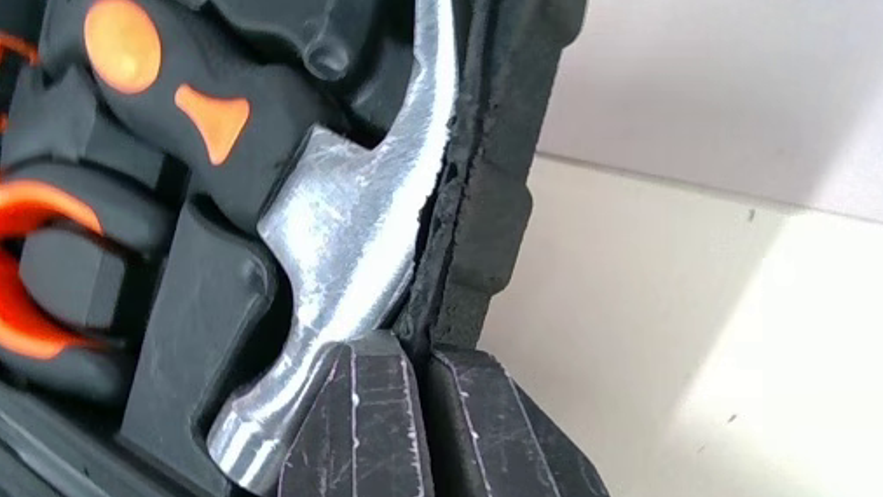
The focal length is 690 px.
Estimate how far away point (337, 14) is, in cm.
12.2
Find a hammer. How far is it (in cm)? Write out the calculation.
Location: (353, 255)
Edge pixels: (222, 470), (455, 17)
Apparent size = sqrt((455 - 222)^2 + (470 - 17)^2) = 509 px
Real size ≈ 8.4 cm
Distance = focal length * real size / apparent size = 690 * 8.4 / 509 = 11.4 cm
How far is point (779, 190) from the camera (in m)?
0.141
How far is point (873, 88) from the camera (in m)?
0.144
